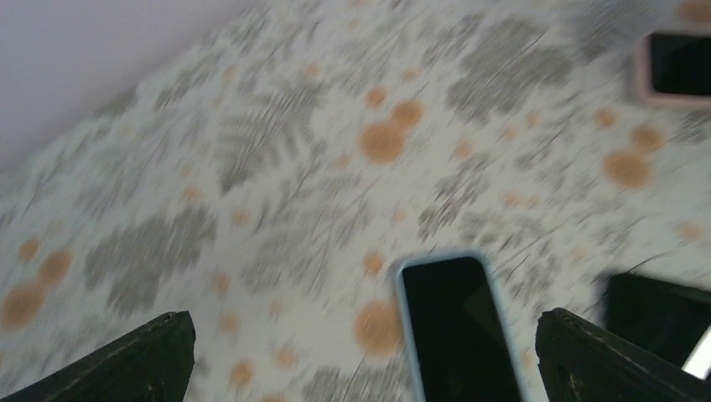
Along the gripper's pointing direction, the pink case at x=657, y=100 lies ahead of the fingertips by 28 centimetres.
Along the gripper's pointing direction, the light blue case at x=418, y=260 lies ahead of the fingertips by 18 centimetres.
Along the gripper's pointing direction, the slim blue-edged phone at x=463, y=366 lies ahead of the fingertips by 12 centimetres.
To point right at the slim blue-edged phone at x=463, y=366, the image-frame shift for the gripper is down.
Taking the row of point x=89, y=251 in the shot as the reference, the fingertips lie below it.
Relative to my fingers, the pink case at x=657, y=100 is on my right.
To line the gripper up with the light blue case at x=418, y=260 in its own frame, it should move 5 centimetres to the right and 10 centimetres down.
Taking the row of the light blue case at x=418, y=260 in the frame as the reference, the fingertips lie below it.
